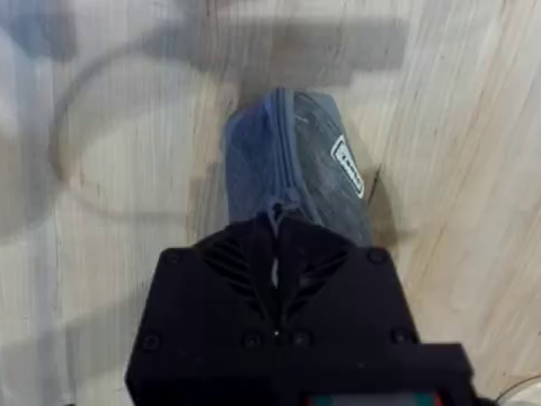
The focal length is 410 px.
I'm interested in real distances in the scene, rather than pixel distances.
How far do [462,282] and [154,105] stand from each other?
0.935 ft

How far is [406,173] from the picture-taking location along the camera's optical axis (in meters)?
0.306

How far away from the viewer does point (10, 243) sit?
30.8cm

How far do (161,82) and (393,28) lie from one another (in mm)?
155

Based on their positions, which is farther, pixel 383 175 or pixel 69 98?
pixel 383 175

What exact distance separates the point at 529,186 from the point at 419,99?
11.8 centimetres

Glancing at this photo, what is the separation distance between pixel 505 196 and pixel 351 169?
0.171 meters

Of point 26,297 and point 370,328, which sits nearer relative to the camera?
point 370,328

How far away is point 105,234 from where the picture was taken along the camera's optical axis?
311 mm

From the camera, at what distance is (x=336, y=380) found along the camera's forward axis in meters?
0.110

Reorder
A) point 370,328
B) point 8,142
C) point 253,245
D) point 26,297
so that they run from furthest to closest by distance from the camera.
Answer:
point 26,297 > point 8,142 > point 253,245 > point 370,328

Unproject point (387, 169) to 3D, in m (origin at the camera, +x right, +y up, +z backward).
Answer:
(0.086, 0.025, -0.304)

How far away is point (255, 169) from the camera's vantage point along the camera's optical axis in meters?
0.216

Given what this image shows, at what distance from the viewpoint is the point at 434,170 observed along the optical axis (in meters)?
0.307

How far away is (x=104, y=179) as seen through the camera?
11.55 inches

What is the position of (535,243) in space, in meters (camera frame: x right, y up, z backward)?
(0.219, -0.033, -0.340)

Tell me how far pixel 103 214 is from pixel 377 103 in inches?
8.36

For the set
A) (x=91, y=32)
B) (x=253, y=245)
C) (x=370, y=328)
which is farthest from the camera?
(x=91, y=32)

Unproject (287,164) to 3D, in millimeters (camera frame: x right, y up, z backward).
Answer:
(9, 19, -202)

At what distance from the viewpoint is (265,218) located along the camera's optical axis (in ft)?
0.619

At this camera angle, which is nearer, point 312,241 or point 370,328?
point 370,328

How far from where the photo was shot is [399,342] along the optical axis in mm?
125

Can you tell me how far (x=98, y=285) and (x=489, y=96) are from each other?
1.066 feet
